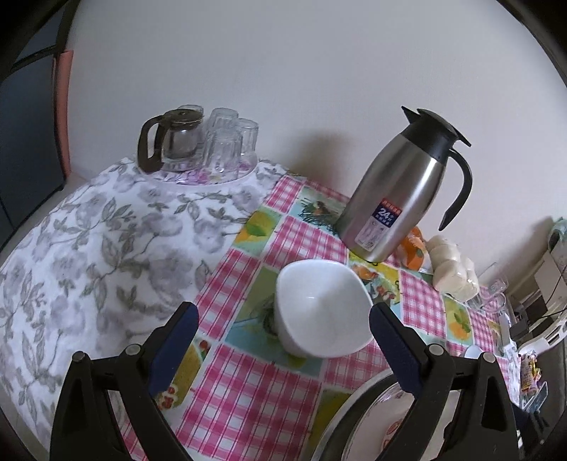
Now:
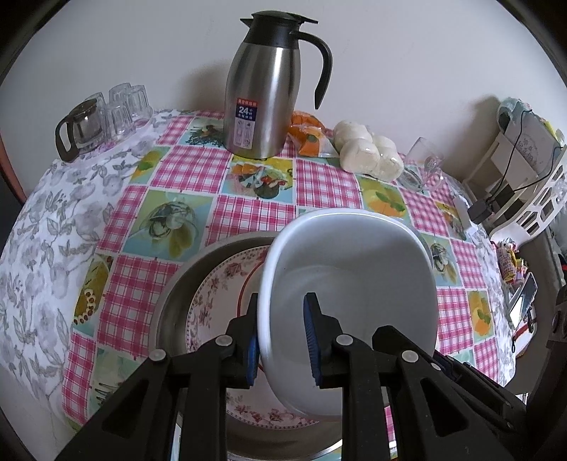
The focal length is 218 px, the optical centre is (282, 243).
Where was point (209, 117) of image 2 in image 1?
[317, 190]
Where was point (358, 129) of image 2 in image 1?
[452, 248]
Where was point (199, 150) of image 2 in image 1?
[314, 232]
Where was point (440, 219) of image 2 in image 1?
[490, 338]
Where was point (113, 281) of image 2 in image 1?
[209, 375]
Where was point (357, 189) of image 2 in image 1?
[443, 310]
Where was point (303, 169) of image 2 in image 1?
[407, 283]
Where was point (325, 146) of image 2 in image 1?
[426, 262]
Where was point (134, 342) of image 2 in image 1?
[234, 452]
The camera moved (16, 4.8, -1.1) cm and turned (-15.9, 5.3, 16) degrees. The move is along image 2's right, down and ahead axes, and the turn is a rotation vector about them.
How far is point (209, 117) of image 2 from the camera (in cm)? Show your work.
Match in image 1: (317, 190)
Lens distortion: too large to triangulate
Estimated depth ≈ 43.4 cm
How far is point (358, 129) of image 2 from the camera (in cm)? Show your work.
Match in image 1: (452, 248)
Lens distortion: too large to triangulate
Estimated depth ≈ 39.2 cm
